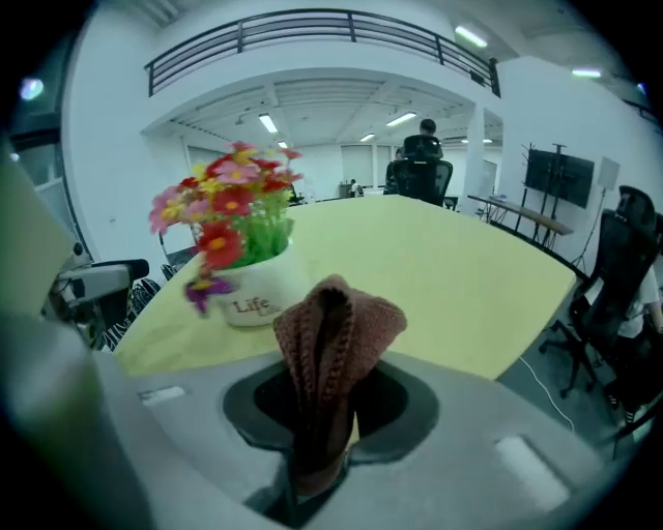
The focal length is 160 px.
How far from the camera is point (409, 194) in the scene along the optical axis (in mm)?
1228

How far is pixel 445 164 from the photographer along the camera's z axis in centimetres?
91.5

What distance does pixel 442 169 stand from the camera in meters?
0.95

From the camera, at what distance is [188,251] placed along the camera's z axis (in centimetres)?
131.3

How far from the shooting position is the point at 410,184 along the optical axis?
1.17 meters

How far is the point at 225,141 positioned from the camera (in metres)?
3.27
